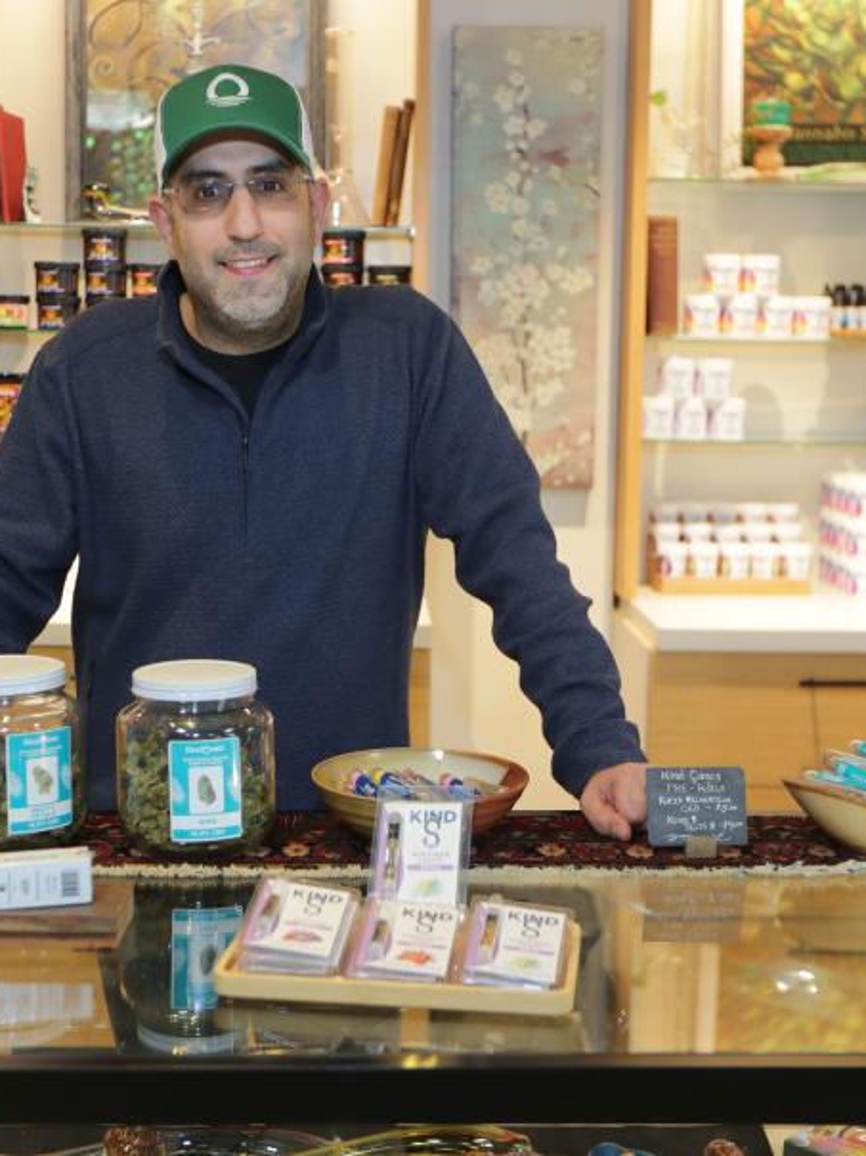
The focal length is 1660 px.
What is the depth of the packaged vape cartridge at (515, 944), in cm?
141.0
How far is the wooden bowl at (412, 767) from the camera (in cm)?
191.6
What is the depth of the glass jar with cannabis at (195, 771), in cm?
167.8
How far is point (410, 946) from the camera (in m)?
1.41
